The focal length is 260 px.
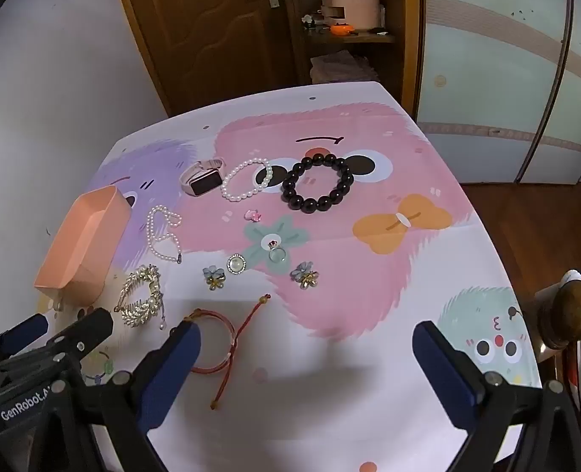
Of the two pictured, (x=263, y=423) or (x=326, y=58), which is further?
(x=326, y=58)

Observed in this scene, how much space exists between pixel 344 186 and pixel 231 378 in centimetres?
22.6

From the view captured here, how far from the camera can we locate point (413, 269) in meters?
0.219

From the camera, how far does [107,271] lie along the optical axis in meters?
0.281

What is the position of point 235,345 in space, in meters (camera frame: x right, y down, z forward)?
(-0.048, 0.093, 0.205)

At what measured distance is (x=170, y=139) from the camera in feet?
1.516

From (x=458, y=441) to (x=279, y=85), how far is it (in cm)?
162.7

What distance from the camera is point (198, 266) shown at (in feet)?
0.860

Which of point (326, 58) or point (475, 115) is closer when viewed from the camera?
point (475, 115)

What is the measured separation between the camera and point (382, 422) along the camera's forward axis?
0.147 metres

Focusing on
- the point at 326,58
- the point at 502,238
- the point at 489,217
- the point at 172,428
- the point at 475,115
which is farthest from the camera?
the point at 326,58

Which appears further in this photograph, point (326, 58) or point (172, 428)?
point (326, 58)

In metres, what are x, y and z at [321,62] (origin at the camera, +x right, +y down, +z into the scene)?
(0.140, -0.888, 1.102)

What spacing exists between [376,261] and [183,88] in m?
1.611

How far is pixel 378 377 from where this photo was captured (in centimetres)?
17.0

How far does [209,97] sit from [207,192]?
1381 millimetres

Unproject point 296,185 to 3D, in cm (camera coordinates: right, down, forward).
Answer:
(0.6, -6.1, 31.0)

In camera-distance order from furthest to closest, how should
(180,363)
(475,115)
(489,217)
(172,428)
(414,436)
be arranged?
(489,217) > (475,115) > (172,428) > (414,436) > (180,363)

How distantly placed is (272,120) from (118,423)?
0.458 metres

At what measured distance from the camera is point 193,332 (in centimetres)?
9.5

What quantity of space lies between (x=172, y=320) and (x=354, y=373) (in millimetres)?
176

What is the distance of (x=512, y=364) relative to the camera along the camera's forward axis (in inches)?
5.55

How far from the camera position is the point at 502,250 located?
89.0 cm
